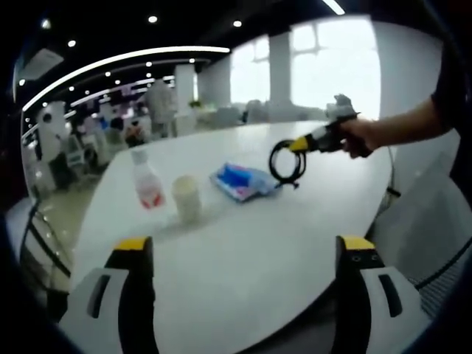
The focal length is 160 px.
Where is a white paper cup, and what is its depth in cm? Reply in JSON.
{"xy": [186, 195], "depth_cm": 28.5}
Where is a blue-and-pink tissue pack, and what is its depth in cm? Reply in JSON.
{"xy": [243, 184], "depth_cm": 42.9}
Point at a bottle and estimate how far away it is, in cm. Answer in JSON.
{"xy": [148, 184], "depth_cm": 25.0}
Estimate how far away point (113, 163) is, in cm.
64.9
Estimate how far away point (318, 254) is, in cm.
23.5
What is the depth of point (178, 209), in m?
0.308
